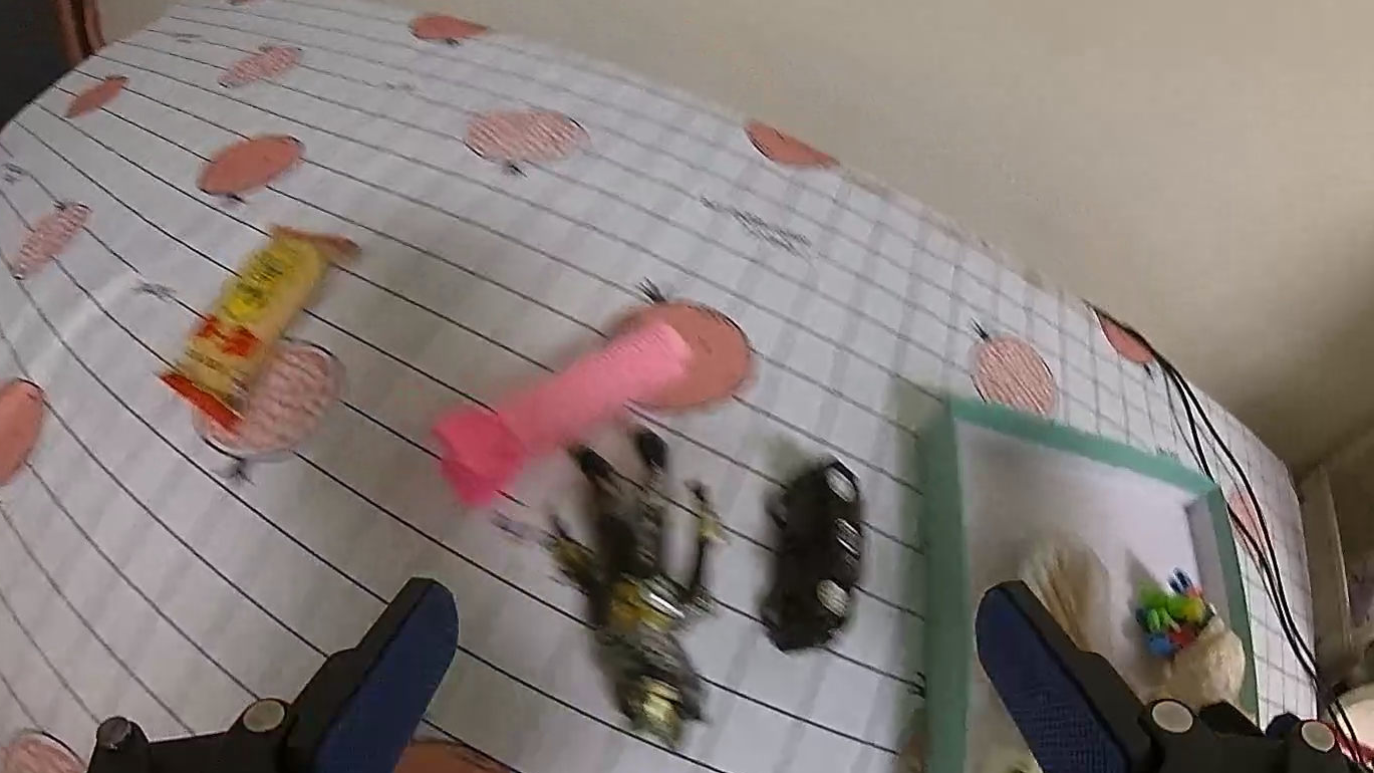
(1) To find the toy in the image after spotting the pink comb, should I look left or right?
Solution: right
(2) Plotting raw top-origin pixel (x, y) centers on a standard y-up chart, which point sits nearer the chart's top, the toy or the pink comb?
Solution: the toy
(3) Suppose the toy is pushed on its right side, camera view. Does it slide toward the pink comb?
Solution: yes
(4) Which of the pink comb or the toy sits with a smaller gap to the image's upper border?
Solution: the pink comb
